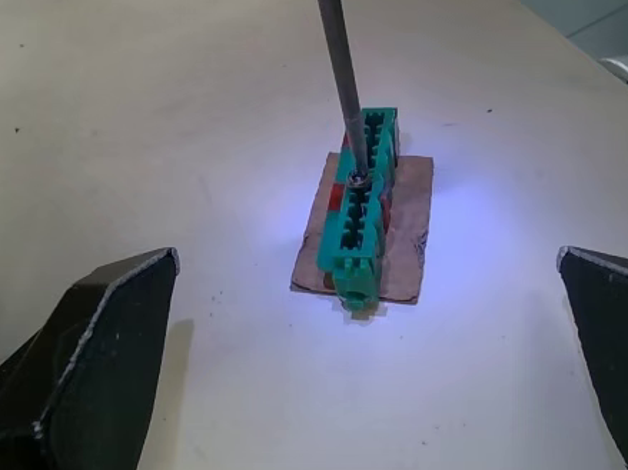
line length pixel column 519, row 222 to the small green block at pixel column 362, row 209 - 35 millimetres.
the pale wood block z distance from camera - Not in this picture.
